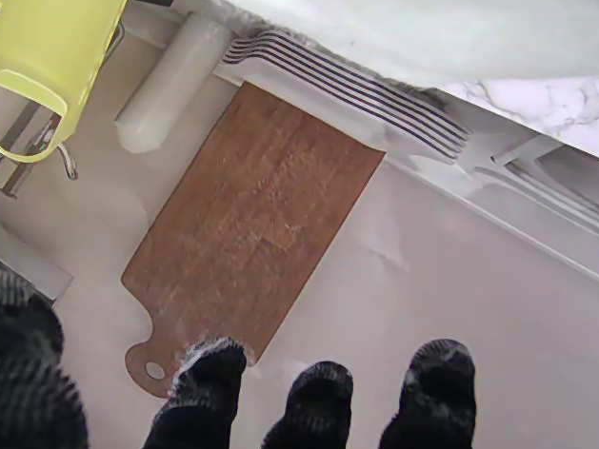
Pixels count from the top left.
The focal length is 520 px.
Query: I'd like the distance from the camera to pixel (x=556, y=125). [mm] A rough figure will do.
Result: around 405 millimeters
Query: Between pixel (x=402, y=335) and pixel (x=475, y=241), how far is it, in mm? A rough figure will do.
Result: around 107 millimeters
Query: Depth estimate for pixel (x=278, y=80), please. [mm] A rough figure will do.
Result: around 518 millimeters
